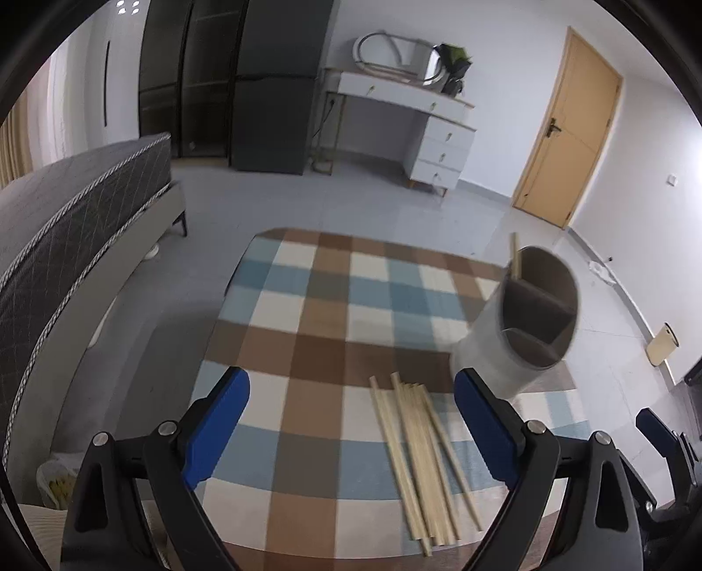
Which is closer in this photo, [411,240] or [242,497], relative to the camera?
[242,497]

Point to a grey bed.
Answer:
[66,211]

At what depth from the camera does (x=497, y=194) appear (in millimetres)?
2118

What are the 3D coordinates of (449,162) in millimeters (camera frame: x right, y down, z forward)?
(659, -909, 1540)

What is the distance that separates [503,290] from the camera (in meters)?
0.24

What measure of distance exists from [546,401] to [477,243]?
1247 mm

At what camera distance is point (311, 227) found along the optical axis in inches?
45.56

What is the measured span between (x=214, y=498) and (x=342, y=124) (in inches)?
86.95

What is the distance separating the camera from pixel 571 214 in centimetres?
217.3

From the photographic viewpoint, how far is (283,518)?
0.18 meters

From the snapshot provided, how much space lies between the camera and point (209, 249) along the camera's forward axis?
0.94 meters

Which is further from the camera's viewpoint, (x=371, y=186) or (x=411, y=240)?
(x=371, y=186)

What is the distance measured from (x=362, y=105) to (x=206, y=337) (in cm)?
190.5

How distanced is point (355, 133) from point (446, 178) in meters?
0.80

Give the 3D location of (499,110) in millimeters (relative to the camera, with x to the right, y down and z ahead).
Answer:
(1223, -1542, 1555)

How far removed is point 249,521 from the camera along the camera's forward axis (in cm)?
17.1

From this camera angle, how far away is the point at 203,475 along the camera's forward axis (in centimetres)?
6.7

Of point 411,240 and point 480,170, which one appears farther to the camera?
point 480,170
